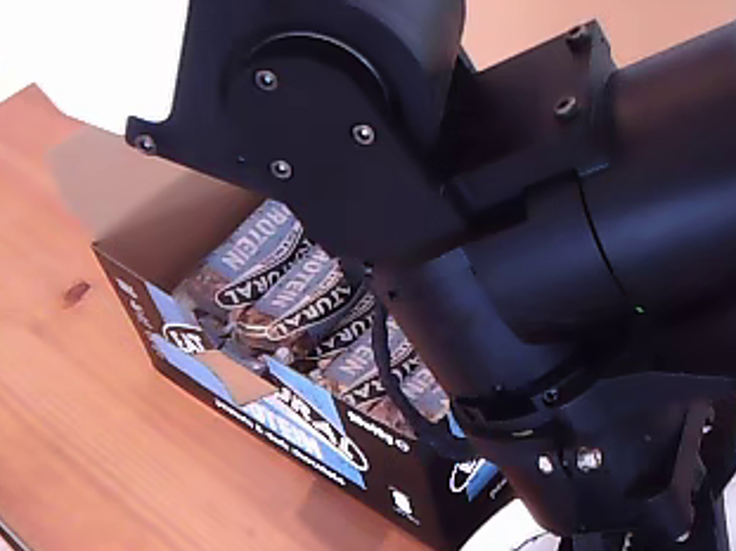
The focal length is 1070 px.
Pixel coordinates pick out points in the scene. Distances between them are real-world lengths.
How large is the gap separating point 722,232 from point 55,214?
606mm

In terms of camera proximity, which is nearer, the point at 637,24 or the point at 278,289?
the point at 637,24

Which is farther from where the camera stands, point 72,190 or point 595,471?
point 72,190

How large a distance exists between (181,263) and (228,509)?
0.156 meters

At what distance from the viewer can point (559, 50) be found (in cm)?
26.6

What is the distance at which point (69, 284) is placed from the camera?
2.293 ft

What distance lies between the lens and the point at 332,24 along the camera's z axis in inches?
8.84

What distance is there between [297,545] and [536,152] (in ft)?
1.042

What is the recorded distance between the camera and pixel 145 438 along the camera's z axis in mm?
583

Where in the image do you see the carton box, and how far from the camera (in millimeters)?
[292, 308], 576 millimeters

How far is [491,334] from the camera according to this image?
0.881 ft

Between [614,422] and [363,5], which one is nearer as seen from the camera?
[363,5]

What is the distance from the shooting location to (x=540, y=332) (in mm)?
265

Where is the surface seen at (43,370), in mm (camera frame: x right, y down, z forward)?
(-190, 57, 643)

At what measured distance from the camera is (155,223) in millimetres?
597

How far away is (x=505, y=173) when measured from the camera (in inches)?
9.64

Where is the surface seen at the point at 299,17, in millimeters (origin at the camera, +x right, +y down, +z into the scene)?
(-14, -52, 225)
